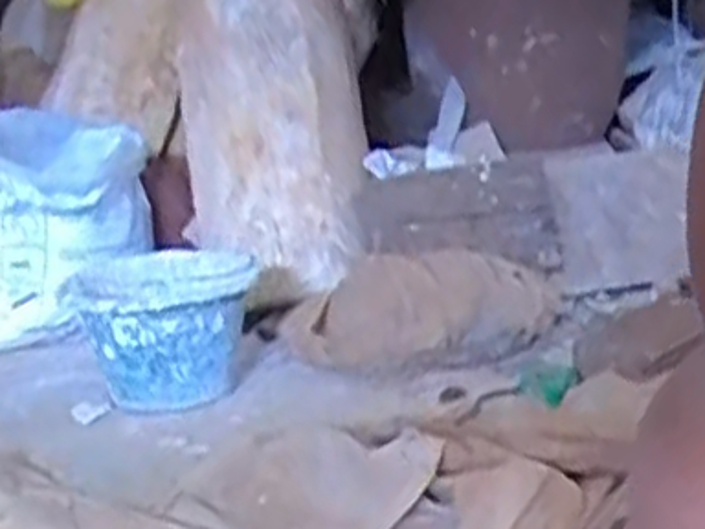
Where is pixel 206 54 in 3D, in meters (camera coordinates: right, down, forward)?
(-0.229, -0.330, 1.771)

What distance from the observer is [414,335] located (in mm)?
1473

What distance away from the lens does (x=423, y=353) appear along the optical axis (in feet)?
4.756

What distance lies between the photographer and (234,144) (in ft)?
5.561

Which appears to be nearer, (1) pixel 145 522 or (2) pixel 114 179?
(1) pixel 145 522

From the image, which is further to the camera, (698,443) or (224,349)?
(224,349)

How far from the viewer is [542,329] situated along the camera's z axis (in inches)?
61.12

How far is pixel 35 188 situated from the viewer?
1607 millimetres

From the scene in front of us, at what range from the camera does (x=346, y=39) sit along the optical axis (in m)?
1.870

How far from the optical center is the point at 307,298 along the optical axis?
161.9 centimetres

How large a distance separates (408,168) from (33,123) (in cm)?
58.0

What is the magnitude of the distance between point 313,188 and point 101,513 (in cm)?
67.1

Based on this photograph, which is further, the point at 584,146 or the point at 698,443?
the point at 584,146

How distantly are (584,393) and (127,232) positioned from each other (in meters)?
0.766

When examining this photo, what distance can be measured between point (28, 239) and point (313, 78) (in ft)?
1.605

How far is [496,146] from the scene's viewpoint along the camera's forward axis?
1.812 m

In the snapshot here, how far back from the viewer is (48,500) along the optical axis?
115.2 centimetres

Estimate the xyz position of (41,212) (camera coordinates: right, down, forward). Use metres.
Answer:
(-0.451, -0.076, 1.625)

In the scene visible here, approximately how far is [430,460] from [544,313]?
0.614m

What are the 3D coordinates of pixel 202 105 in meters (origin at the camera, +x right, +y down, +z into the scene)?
(-0.234, -0.248, 1.762)

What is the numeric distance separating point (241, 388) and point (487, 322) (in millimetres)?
338

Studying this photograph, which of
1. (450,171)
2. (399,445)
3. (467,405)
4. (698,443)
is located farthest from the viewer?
(450,171)

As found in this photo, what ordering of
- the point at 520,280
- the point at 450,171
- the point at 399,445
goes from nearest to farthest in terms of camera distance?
the point at 399,445 < the point at 520,280 < the point at 450,171
